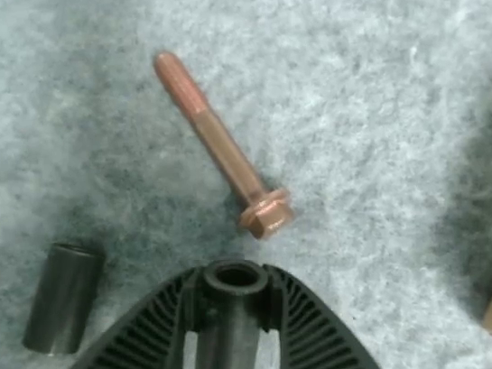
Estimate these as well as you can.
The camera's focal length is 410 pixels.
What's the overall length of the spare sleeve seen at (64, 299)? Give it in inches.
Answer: 1.4 in
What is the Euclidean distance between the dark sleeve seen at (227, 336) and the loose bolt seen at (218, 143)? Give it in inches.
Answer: 2.5 in
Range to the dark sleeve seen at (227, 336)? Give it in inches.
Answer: 4.3 in
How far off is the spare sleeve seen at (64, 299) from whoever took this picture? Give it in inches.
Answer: 5.1 in
